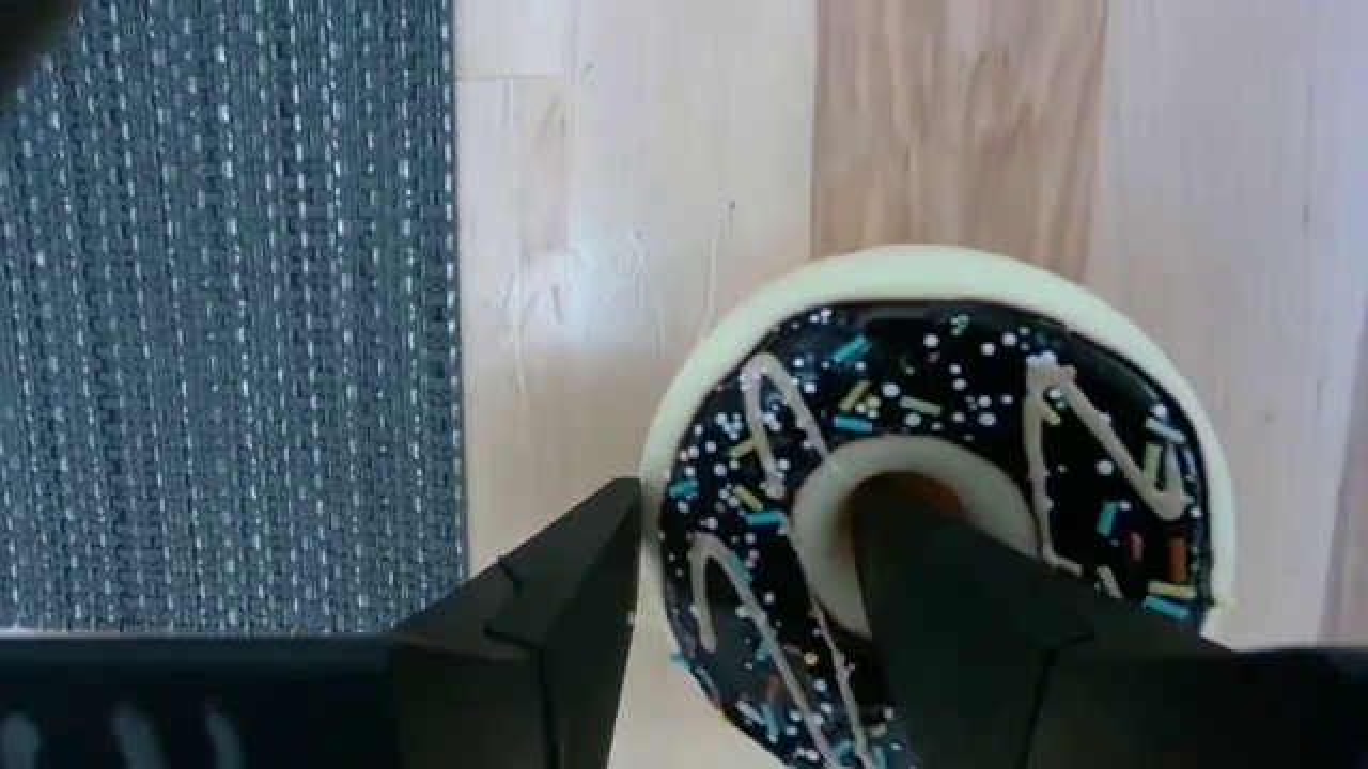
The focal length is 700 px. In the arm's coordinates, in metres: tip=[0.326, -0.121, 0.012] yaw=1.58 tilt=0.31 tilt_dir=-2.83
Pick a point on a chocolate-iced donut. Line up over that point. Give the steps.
Chocolate-iced donut: pixel (924, 364)
Where the gripper would land: (753, 512)
Offset right in the picture ≈ 0.022 m
Offset up in the picture ≈ 0.024 m
Picture right, in the arm's axes = (cos(yaw), sin(yaw)) = (cos(1.58), sin(1.58)) = (-0.009, 1.000)
Picture up, in the arm's axes = (-sin(yaw), cos(yaw)) = (-1.000, -0.009)
Move = offset right × picture right + offset up × picture up = 0.022 × (-0.009, 1.000) + 0.024 × (-1.000, -0.009) = (-0.024, 0.022) m
Goal = tip + move = (0.326, -0.121) + (-0.024, 0.022) = (0.302, -0.099) m
Length of the move = √((-0.024)² + 0.022²) = 0.033 m
Lined up to begin with (within 0.02 m)? 0.033 ≥ 0.02, so no
